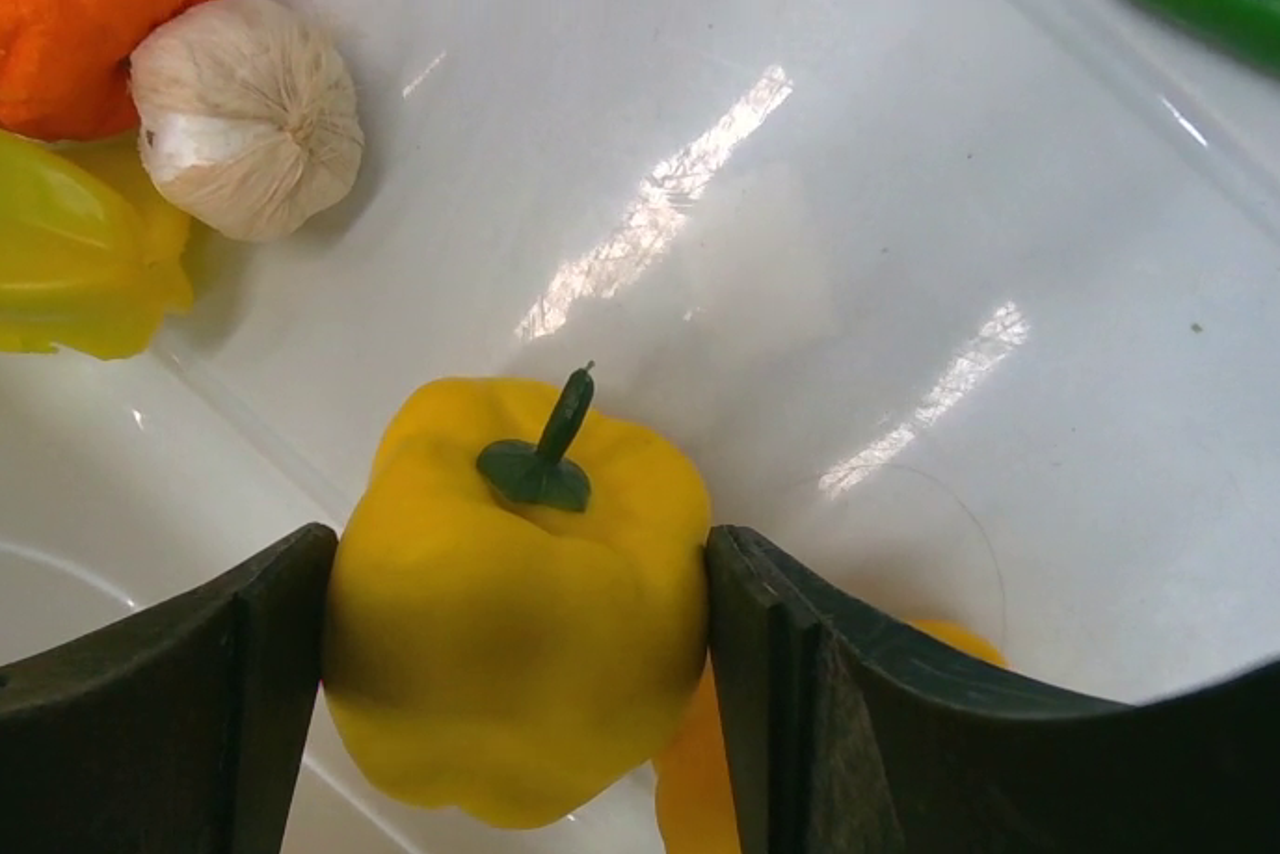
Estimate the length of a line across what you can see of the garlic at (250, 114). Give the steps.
Real span ≈ 4.8 cm
Opposite edges: (149, 177), (342, 58)
Apparent span = √((342 − 149)² + (177 − 58)²) = 227 px
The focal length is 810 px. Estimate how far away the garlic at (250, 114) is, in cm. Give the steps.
Depth = focal length × real span / apparent span = 810 × 4.8 / 227 = 17.1 cm
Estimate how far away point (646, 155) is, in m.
0.184
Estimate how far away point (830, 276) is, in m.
0.182
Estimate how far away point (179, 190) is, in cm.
16.6
